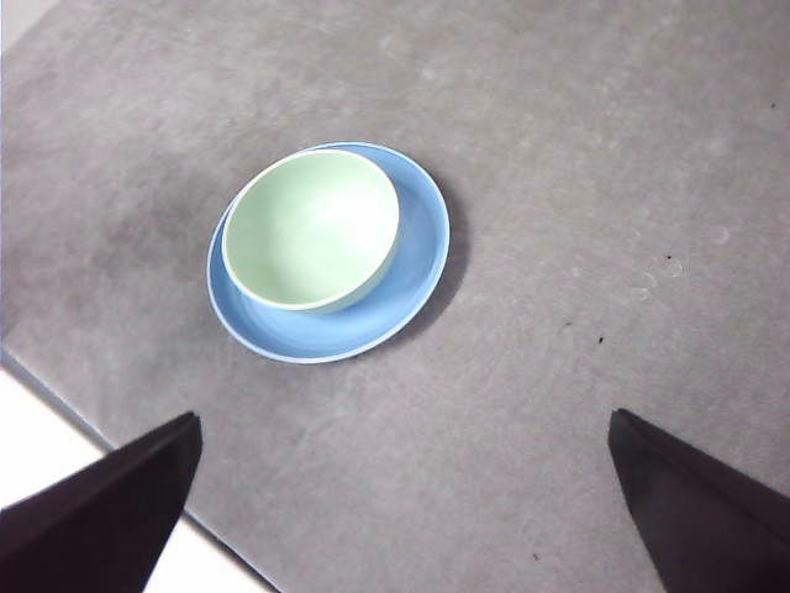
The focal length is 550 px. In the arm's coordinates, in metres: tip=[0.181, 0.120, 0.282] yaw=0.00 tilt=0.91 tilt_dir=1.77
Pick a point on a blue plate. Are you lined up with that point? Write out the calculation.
Blue plate: at (289, 336)
Spot straight below the gripper: (506, 547)
Offset right in the image ≈ -0.150 m
Offset up in the image ≈ 0.147 m
Image right, in the arm's axes = (cos(yaw), sin(yaw)) = (cos(0.00), sin(0.00)) = (1.000, 0.000)
Image up, in the arm's axes = (-sin(yaw), cos(yaw)) = (0.000, 1.000)
Move = offset right × image right + offset up × image up = -0.150 × (1.000, 0.000) + 0.147 × (0.000, 1.000) = (-0.150, 0.147) m
New position = tip + move = (0.181, 0.120) + (-0.150, 0.147) = (0.031, 0.267) m
Distance to move = √((-0.150)² + 0.147²) = 0.210 m
Lined up (within 0.02 m)? 0.210 ≥ 0.02, so no
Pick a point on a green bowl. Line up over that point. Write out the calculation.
Green bowl: at (311, 227)
Spot straight below the gripper: (506, 547)
Offset right in the image ≈ -0.136 m
Offset up in the image ≈ 0.239 m
Image right, in the arm's axes = (cos(yaw), sin(yaw)) = (cos(0.00), sin(0.00)) = (1.000, 0.000)
Image up, in the arm's axes = (-sin(yaw), cos(yaw)) = (0.000, 1.000)
Move = offset right × image right + offset up × image up = -0.136 × (1.000, 0.000) + 0.239 × (0.000, 1.000) = (-0.136, 0.239) m
New position = tip + move = (0.181, 0.120) + (-0.136, 0.239) = (0.045, 0.359) m
Distance to move = √((-0.136)² + 0.239²) = 0.275 m
Lined up already (within 0.02 m)? 0.275 ≥ 0.02, so no
